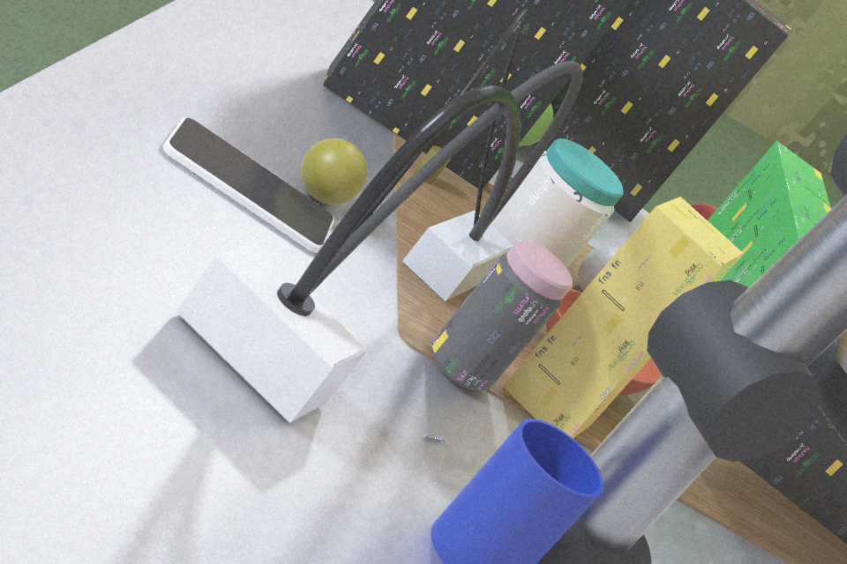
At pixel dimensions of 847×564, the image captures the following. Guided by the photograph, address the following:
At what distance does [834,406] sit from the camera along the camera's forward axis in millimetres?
1161

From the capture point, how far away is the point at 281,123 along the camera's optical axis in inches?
58.27

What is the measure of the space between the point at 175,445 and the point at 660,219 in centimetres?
44.5

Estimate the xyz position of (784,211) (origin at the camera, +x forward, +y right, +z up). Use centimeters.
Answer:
(152.5, 33.8, 6.6)

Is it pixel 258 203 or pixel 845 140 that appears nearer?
pixel 845 140

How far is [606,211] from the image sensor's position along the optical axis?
1.472 m

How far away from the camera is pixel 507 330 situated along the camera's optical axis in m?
1.261

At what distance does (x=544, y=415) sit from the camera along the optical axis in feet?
4.342

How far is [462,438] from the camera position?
4.048 ft

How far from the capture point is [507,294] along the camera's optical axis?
125.2 cm

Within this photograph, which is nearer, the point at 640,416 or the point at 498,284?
the point at 640,416

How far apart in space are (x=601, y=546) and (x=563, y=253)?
39.1 cm

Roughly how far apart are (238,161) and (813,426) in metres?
0.579

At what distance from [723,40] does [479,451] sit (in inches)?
28.66

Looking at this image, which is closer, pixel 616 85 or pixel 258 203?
pixel 258 203

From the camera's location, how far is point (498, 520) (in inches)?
41.82

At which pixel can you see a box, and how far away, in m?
[664, 85], 1.809 m

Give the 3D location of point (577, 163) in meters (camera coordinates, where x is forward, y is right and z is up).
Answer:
(1.466, 0.139, 0.107)
